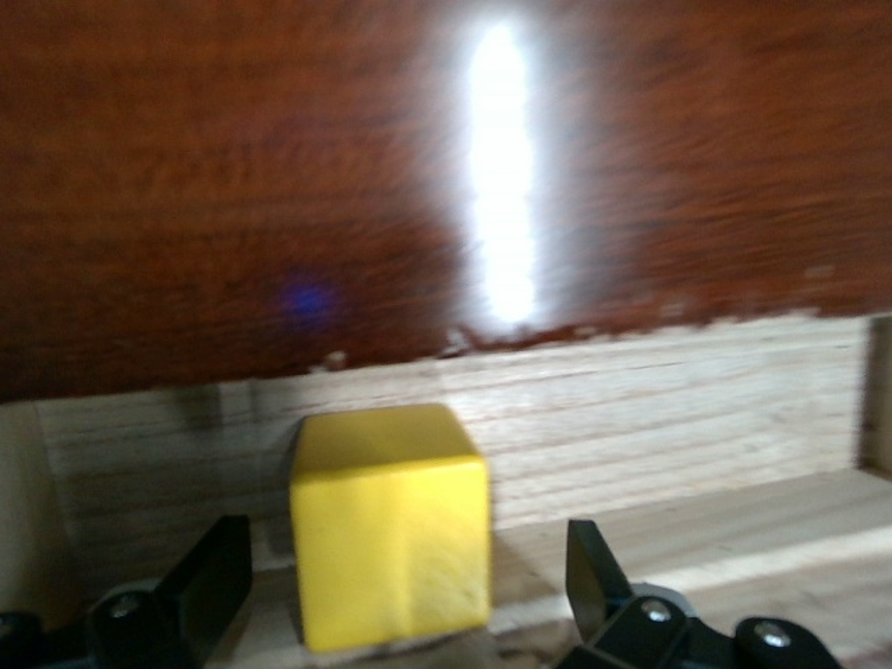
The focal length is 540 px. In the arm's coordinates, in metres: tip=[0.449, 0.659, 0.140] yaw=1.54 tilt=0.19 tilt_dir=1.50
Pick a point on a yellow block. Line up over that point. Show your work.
Yellow block: pixel (390, 524)
Where the gripper would land: (413, 532)
Error right in the image ≈ -0.009 m
Error up in the image ≈ 0.017 m
Image right, in the arm's axes = (cos(yaw), sin(yaw)) = (cos(1.54), sin(1.54)) = (0.031, 1.000)
Image up, in the arm's axes = (-sin(yaw), cos(yaw)) = (-1.000, 0.031)
Move = error right · image right + error up · image up = -0.009 · (0.031, 1.000) + 0.017 · (-1.000, 0.031) = (-0.017, -0.008) m
Target = tip + move = (0.449, 0.659) + (-0.017, -0.008) = (0.432, 0.651) m
Distance to move = √((-0.017)² + (-0.008)²) = 0.019 m
Lined up before the move (within 0.02 m)? 0.019 < 0.02, so yes
